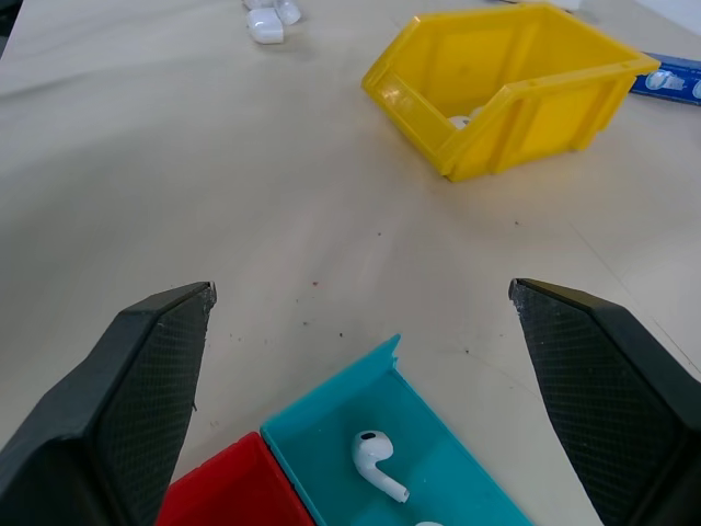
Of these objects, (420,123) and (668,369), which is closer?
(668,369)

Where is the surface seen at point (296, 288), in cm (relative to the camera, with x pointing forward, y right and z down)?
(25.4, -2.8, 1.6)

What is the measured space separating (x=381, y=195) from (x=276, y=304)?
11.9cm

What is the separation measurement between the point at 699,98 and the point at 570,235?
0.933 feet

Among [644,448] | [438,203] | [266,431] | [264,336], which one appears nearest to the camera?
[644,448]

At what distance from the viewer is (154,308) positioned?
7.7 cm

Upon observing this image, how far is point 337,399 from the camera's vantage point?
0.194m

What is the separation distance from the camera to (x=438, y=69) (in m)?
0.369

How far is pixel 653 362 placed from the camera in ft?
0.210

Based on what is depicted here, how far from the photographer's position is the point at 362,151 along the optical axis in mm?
346

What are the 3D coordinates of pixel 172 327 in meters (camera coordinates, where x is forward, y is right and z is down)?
(0.078, -0.031, 0.012)

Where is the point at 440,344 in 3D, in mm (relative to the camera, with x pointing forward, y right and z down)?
(236, 53, 45)

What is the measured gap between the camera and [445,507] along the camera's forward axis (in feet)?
0.576

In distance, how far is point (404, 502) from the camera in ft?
0.576

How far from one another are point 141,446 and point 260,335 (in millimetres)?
167

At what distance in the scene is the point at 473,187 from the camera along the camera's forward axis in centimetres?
32.7

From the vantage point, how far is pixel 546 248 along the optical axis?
0.298 metres

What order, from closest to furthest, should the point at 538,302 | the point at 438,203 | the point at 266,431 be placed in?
1. the point at 538,302
2. the point at 266,431
3. the point at 438,203

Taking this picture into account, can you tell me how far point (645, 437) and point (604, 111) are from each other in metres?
0.339

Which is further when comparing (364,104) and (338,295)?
(364,104)

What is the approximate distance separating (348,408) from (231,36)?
42.5cm

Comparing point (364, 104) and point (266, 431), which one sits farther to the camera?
point (364, 104)
